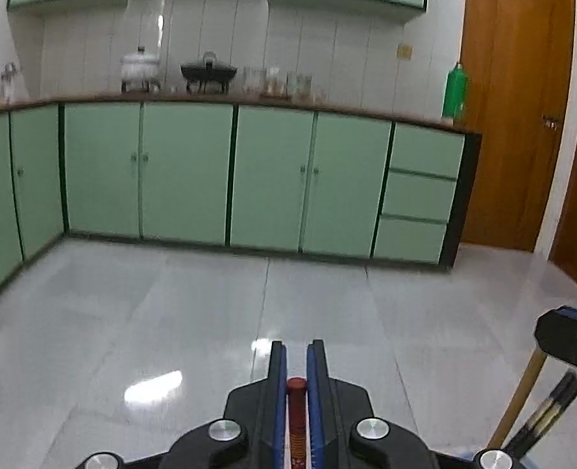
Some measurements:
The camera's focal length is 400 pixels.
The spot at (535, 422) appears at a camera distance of 0.17 metres.
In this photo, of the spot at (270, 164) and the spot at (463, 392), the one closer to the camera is the spot at (463, 392).
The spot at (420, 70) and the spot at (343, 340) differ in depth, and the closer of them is the spot at (343, 340).
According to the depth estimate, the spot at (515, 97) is 2.18 metres from the camera.
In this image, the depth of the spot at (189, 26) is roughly 2.07 metres.
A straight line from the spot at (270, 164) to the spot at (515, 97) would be 1.68 metres long.
